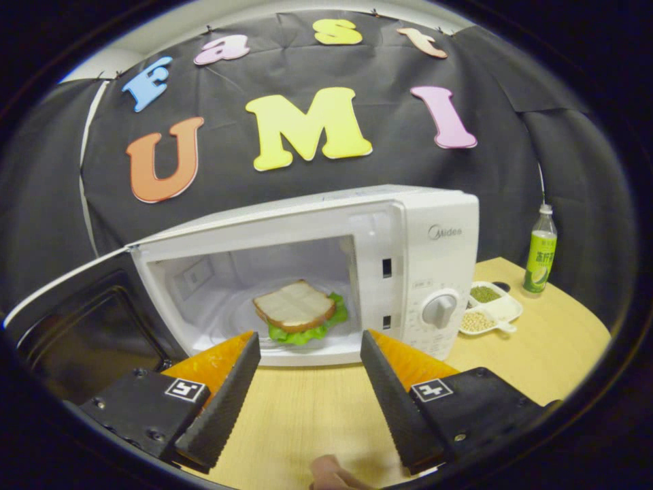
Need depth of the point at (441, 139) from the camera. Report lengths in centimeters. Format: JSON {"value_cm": 53.7}
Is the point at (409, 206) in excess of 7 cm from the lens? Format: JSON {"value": true}
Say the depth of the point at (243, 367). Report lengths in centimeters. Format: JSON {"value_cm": 9.8}
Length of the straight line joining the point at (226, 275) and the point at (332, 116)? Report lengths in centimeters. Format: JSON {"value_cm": 58.3}
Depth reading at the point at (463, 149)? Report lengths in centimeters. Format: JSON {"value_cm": 53.9}
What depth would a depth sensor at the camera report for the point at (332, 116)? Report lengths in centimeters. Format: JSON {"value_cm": 53.9}
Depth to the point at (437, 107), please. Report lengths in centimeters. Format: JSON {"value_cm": 50.6}
